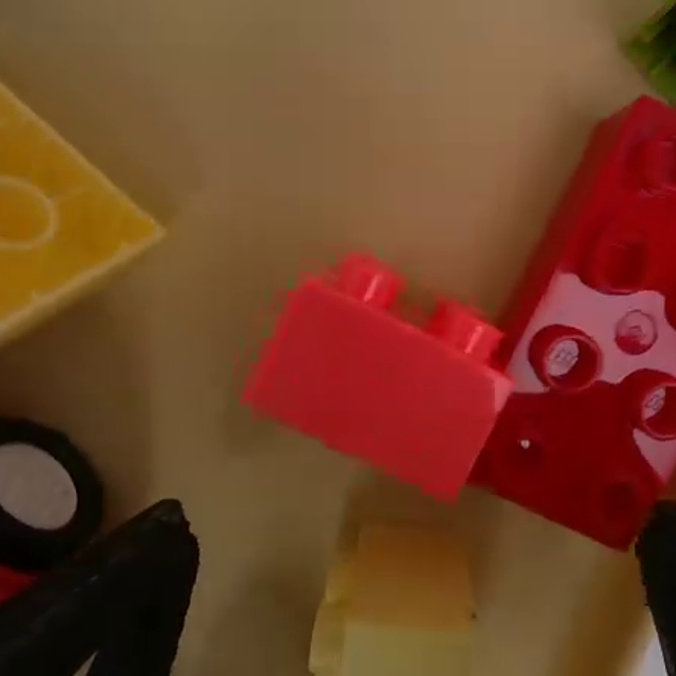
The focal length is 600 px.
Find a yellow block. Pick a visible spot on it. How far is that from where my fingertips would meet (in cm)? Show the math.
Where the fingertips would meet: pixel (413, 535), depth ≈ 9.5 cm
Yellow block: pixel (395, 611), depth ≈ 8.8 cm
Forward = object depth - fingertip depth = 8.8 - 9.5 = -0.7 cm
Right of the fingertips ≈ -0.3 cm
Down from the fingertips ≈ 0.9 cm
Distance = √(forward² + right² + down²) = √((-0.7)² + (-0.3)² + 0.9²) = 1.2 cm
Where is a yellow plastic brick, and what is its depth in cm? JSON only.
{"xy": [20, 226], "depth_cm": 8.6}
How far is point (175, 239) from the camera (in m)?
0.11
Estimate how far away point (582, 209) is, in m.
0.09
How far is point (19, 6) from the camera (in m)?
0.10
